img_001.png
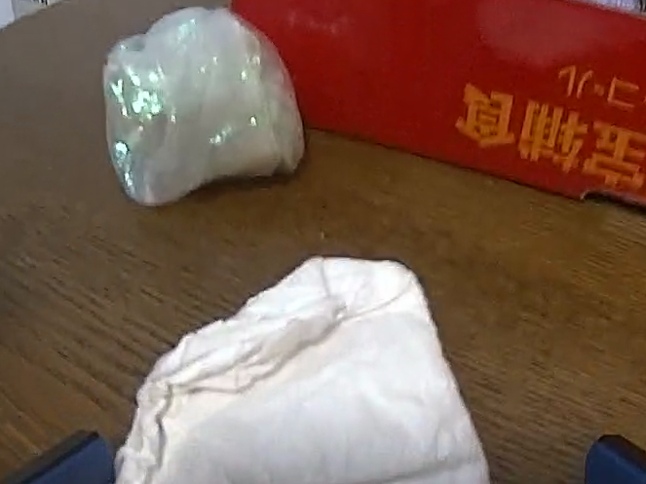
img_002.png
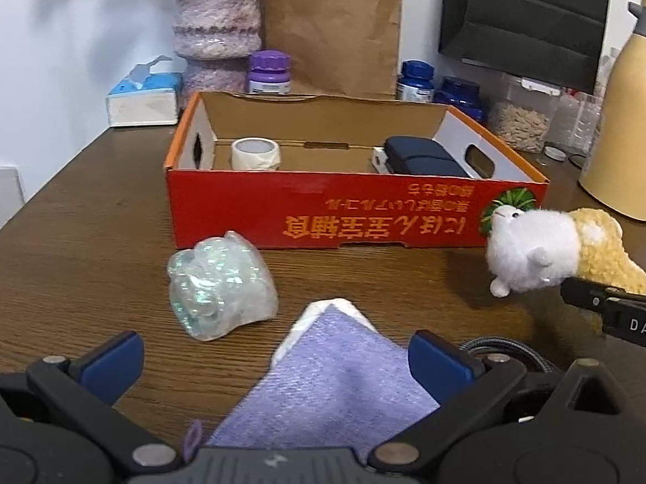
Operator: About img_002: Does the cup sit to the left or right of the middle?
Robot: left
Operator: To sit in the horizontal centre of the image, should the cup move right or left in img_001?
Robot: right
